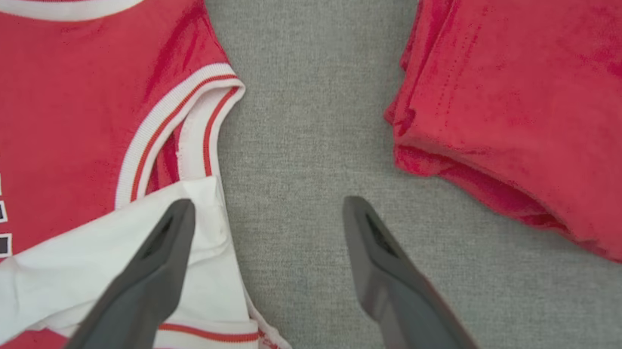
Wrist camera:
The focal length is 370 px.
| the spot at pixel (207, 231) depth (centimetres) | 16.5 |
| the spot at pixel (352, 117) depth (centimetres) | 20.6 |
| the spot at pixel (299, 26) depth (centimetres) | 21.7 |
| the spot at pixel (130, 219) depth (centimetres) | 16.9 |
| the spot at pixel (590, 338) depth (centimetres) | 19.5 |
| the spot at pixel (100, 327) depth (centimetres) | 6.0 |
